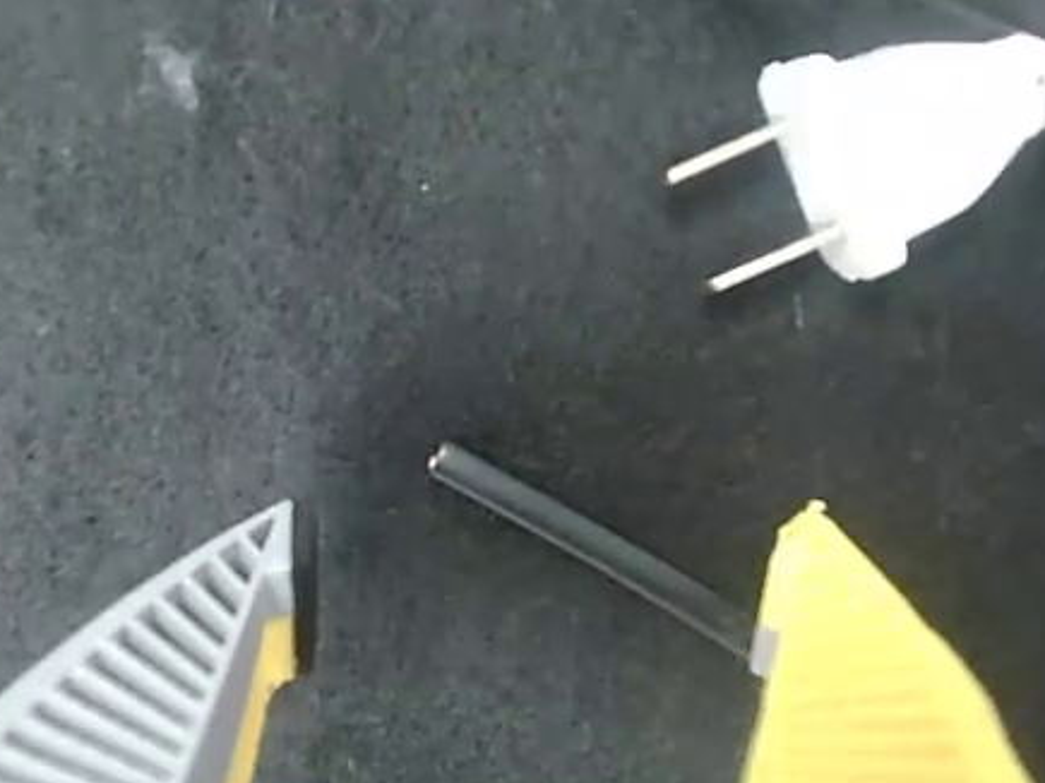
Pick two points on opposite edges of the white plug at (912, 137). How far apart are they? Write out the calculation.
True size ~ 1.9 cm
Edges: (902, 47), (924, 231)
Size in pixels = sqrt((924 - 902)**2 + (231 - 47)**2) = 185 px
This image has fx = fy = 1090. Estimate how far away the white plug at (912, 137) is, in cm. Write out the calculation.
Distance from the camera = focal length * true size / size in pixels = 1090 * 1.9 / 185 = 11.2 cm
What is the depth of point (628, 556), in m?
0.13
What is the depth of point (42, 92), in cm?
12.4
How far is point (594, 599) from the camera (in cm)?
13.4
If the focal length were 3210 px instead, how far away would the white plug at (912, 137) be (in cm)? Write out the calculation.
Distance from the camera = focal length * true size / size in pixels = 3210 * 1.9 / 185 = 33.0 cm
